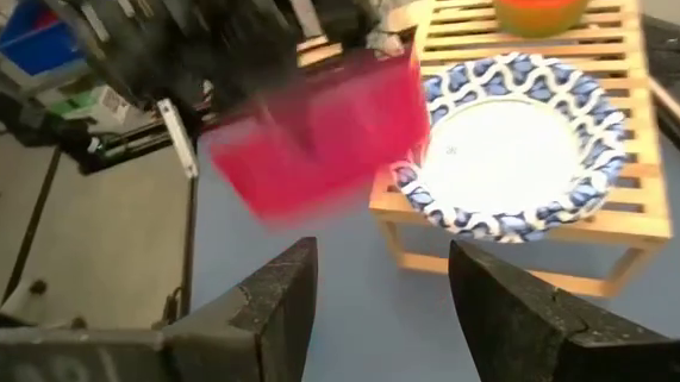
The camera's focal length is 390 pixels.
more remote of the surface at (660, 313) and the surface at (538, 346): surface at (660, 313)
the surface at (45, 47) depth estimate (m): 2.3
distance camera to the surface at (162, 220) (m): 1.9
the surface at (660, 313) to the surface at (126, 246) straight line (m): 2.0
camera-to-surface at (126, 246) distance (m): 1.8
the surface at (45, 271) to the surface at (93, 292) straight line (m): 0.4
